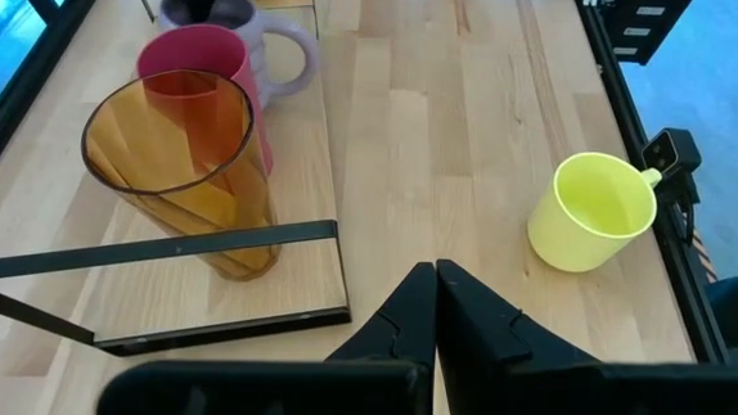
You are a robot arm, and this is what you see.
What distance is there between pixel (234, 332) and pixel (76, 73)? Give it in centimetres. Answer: 42.1 cm
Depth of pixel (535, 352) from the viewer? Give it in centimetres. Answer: 6.0 cm
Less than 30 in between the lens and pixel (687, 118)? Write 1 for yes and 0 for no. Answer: 0
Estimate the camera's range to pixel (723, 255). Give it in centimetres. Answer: 140.8 cm
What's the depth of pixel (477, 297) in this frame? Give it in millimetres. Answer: 82 mm
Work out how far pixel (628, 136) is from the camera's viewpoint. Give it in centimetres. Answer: 49.5 cm
